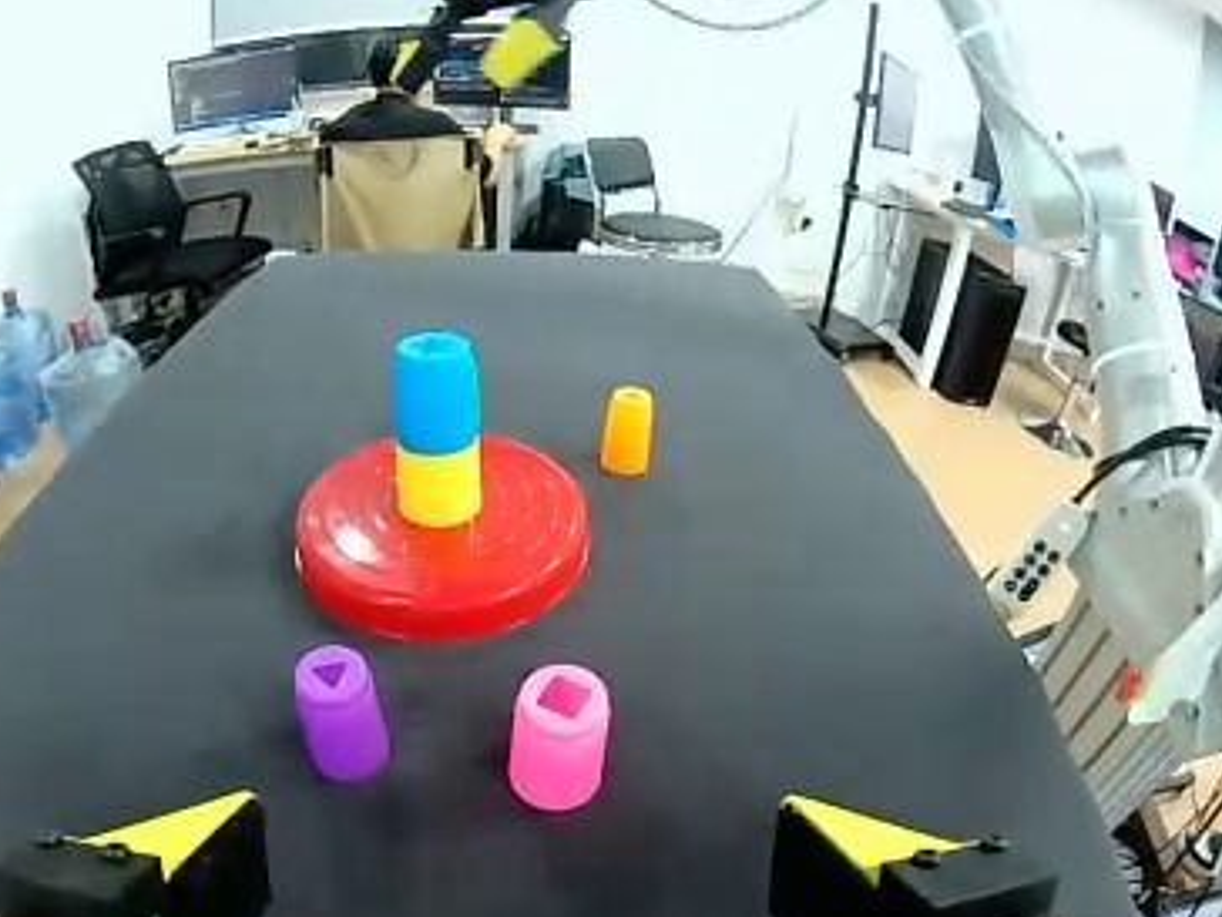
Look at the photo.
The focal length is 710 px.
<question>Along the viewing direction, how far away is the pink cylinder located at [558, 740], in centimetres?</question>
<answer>Approximately 25.8 cm.</answer>
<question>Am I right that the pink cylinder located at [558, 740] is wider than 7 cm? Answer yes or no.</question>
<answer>no</answer>
